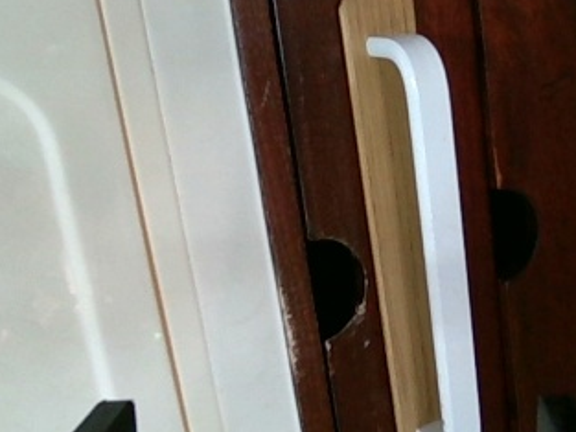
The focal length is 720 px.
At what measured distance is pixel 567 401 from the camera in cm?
14.0

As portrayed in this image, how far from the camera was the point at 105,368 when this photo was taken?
10.02 inches

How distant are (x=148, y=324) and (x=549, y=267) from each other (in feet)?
0.56

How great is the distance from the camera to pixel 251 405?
277mm

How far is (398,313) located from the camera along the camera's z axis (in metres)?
0.28

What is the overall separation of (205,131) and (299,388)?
0.347 ft

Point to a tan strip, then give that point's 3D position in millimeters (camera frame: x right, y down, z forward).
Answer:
(381,157), at (35, -22, 260)

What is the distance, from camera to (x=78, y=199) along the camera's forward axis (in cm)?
23.6

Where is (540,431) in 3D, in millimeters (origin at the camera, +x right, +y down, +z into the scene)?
(50, 43, 141)

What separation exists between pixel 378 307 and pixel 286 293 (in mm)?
40

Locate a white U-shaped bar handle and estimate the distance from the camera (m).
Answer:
(437, 250), 0.248 m

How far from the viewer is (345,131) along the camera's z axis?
0.849ft

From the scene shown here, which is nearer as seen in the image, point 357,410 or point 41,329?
point 41,329

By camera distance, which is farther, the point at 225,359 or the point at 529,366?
the point at 529,366

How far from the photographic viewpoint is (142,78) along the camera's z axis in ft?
0.76

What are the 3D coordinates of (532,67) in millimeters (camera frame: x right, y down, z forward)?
(100, -61, 277)

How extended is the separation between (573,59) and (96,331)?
211 millimetres

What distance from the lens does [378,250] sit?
0.27 meters

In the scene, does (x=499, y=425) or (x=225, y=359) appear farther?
(x=499, y=425)
